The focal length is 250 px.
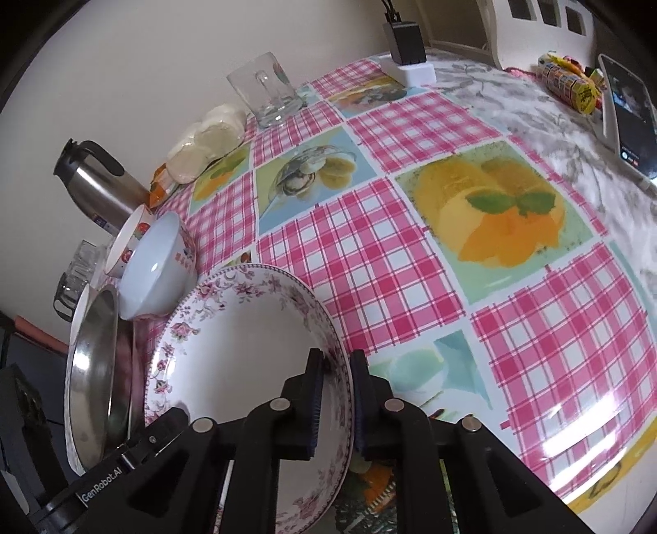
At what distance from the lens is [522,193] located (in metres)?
0.131

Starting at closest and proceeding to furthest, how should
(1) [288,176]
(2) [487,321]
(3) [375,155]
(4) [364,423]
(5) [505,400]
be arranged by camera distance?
(4) [364,423] < (5) [505,400] < (2) [487,321] < (3) [375,155] < (1) [288,176]

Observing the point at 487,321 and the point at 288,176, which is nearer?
the point at 487,321

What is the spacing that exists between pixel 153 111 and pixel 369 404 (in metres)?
0.672

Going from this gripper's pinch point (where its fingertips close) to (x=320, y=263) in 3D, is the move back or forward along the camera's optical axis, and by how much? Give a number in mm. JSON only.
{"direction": "forward", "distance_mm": 43}

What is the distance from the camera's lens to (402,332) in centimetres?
13.2

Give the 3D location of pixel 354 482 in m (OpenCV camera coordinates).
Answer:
(0.012, 0.101, 0.104)

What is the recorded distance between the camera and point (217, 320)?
0.175m

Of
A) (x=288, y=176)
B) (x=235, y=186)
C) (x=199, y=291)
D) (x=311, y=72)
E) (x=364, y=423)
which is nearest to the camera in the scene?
(x=364, y=423)

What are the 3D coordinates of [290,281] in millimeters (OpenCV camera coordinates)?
(-23, -5, 136)

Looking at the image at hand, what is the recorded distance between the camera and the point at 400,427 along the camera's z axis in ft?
0.217

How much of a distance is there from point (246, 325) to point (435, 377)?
0.123 meters

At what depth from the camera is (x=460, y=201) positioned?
0.490 ft

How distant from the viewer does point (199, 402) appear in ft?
0.522

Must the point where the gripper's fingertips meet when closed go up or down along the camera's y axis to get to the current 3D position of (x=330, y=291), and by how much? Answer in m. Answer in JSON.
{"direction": "up", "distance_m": 0.035}

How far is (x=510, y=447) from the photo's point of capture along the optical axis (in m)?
0.082

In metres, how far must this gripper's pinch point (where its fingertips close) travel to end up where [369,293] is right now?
0.045

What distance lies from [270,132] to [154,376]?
343mm

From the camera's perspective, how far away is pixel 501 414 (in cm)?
9.1

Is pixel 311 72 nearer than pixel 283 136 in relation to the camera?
No

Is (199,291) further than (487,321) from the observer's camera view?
Yes

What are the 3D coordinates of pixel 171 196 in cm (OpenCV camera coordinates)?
(-31.3, -17.9, 39.2)

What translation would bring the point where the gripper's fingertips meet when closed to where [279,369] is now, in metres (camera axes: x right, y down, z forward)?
(-0.033, 0.011, 0.015)

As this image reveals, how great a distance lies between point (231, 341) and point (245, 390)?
0.122ft

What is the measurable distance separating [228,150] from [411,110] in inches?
11.44

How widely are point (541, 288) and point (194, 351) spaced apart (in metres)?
0.242

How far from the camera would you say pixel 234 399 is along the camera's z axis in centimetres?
15.0
